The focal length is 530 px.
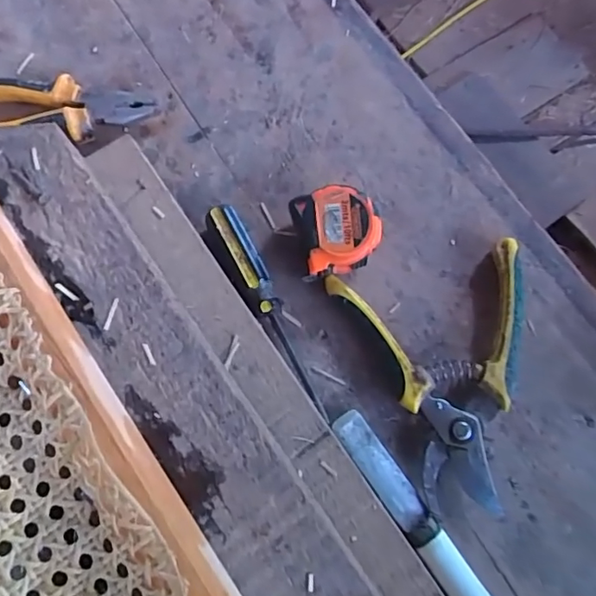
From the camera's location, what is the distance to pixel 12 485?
0.836 feet

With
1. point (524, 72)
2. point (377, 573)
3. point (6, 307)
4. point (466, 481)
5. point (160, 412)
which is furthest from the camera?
point (524, 72)

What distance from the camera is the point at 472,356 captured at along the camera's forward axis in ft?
1.232

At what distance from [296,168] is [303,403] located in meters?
0.183

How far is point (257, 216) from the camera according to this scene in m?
0.406

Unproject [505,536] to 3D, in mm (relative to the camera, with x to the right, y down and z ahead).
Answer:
(140, 161, 355)

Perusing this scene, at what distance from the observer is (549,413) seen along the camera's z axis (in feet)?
1.239

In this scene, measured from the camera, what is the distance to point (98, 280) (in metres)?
0.307

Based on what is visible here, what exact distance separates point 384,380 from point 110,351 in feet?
0.607

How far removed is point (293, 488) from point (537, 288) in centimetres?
24.4

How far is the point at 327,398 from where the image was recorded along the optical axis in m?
0.375

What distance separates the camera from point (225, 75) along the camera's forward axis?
430mm

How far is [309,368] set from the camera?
14.87 inches

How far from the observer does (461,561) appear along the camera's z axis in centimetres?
33.8

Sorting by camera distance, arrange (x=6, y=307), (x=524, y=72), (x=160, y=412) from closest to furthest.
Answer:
1. (x=6, y=307)
2. (x=160, y=412)
3. (x=524, y=72)

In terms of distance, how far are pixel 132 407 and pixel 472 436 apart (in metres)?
0.222

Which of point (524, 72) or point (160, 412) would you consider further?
point (524, 72)

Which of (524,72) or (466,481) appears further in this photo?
(524,72)

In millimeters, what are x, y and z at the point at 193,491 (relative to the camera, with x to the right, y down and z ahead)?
(-56, 103, 281)

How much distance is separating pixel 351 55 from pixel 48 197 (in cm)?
26.5

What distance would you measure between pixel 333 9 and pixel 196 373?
331mm

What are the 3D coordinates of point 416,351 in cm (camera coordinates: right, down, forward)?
(8.7, 3.9, 38.5)
